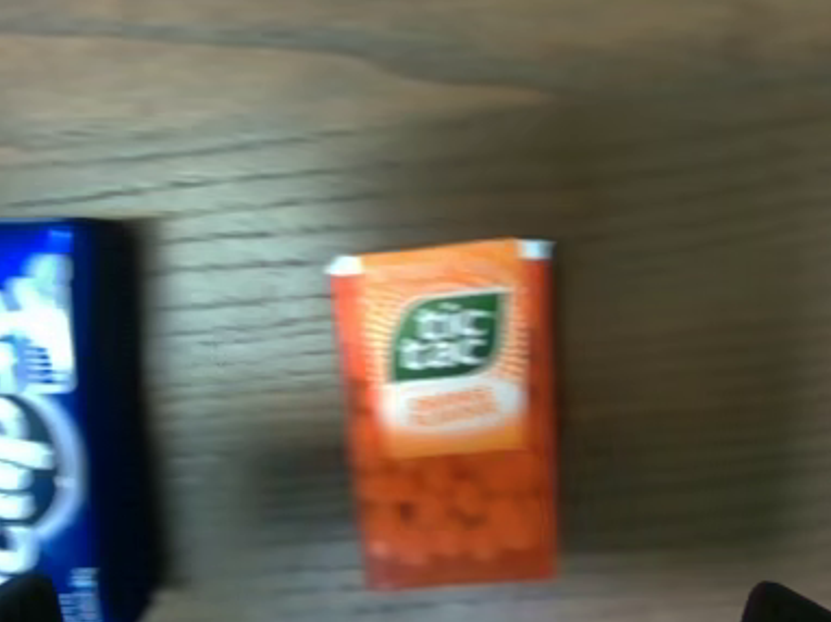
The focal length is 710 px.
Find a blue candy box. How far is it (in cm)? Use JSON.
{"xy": [9, 453], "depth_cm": 12.0}
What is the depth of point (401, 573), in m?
0.134
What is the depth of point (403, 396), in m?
0.127
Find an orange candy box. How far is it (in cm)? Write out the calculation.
Pixel: (449, 442)
Opposite edges: (440, 246), (459, 585)
Apparent span = √((459 − 440)² + (585 − 246)²) = 340 px
Physical span ≈ 6.4 cm
Distance from the camera = focal length × physical span / apparent span = 710 × 6.4 / 340 = 13.4 cm
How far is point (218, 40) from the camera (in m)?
0.131
